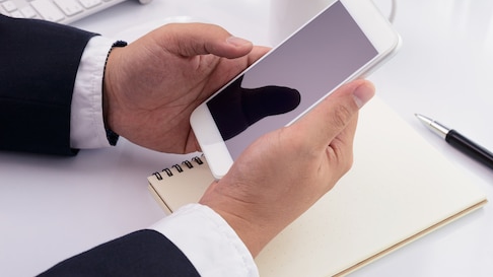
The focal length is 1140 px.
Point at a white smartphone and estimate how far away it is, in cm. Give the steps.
Pixel: (293, 78)
Edges: (200, 145), (380, 13)
Size in the image = √((380 − 200)² + (145 − 13)²) = 223 px
Real size ≈ 14.5 cm
Depth = focal length × real size / size in the image = 1140 × 14.5 / 223 = 74.1 cm
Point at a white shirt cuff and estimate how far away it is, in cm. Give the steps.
Pixel: (89, 96)
Edges: (84, 148), (95, 36)
Size in the image = √((95 − 84)² + (148 − 36)²) = 113 px
Real size ≈ 7.7 cm
Depth = focal length × real size / size in the image = 1140 × 7.7 / 113 = 77.7 cm
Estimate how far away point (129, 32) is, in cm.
86.9
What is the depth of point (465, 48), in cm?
90.3
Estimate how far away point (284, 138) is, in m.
0.691
